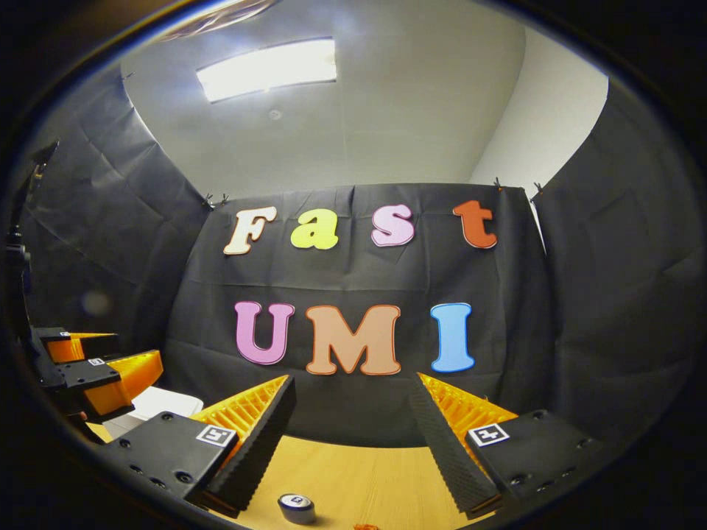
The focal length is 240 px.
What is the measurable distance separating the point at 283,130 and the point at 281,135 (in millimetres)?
69

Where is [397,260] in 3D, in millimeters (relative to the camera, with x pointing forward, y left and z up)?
(1062, -195, 24)

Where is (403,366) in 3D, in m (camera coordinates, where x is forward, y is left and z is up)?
(0.758, -0.176, -0.395)

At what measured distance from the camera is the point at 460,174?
9.347 ft

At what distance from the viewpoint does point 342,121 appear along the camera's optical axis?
210.2 cm

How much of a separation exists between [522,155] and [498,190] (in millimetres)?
814

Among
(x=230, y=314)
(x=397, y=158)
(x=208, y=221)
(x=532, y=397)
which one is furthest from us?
(x=397, y=158)

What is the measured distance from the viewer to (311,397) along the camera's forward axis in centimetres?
73.1

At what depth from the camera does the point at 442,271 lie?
1001 millimetres

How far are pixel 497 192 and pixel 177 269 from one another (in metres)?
2.124

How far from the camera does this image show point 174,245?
106.9cm

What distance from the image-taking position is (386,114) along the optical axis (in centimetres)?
203.8

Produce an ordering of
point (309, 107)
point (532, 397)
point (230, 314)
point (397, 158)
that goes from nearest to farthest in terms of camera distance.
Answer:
1. point (532, 397)
2. point (230, 314)
3. point (309, 107)
4. point (397, 158)

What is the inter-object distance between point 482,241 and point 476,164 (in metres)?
2.251

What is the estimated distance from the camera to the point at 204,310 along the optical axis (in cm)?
99.5

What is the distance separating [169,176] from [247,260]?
823mm

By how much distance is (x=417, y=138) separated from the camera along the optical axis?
2345 mm

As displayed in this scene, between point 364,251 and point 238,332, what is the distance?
0.692 m

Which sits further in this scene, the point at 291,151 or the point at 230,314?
the point at 291,151

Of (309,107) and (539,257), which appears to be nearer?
(539,257)

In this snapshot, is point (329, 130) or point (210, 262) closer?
point (210, 262)

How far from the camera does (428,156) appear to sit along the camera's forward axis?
2591 millimetres

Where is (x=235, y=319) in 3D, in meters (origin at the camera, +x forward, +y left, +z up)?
(0.945, 0.518, -0.261)
